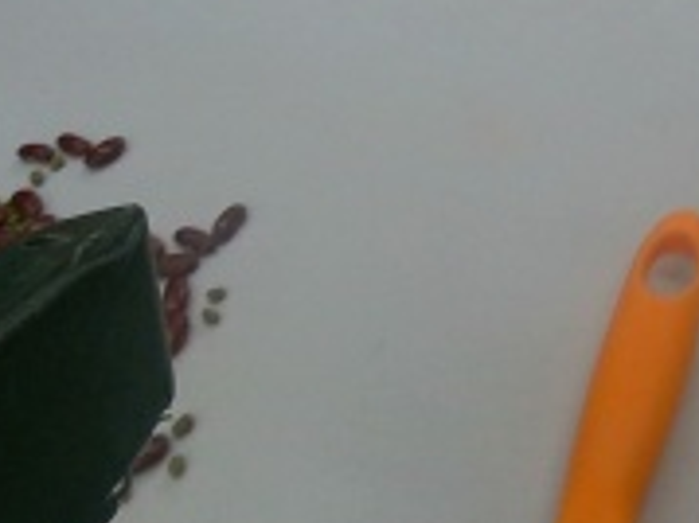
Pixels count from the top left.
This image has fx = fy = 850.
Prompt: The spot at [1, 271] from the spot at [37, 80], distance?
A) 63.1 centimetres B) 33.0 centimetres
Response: B)

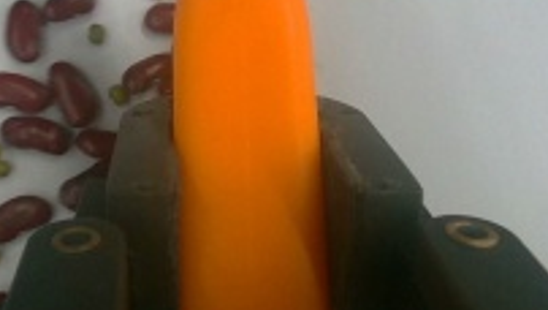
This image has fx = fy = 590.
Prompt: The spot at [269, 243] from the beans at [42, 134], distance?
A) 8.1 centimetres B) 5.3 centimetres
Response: A)

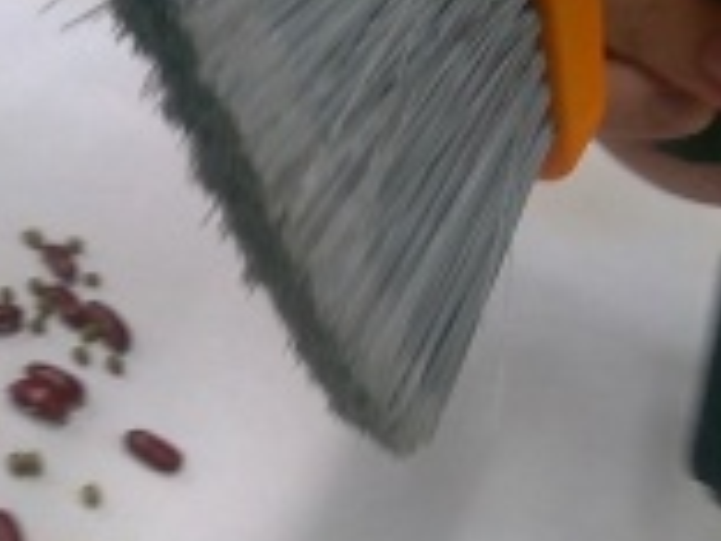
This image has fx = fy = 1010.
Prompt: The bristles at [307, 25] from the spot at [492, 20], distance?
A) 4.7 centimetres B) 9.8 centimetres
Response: A)

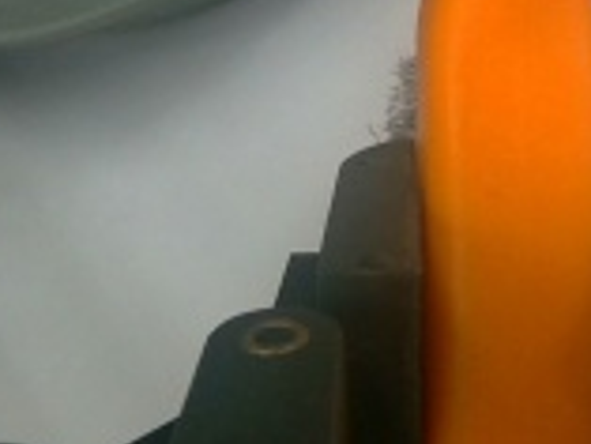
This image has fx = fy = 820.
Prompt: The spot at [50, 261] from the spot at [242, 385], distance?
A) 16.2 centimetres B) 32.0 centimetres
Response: A)

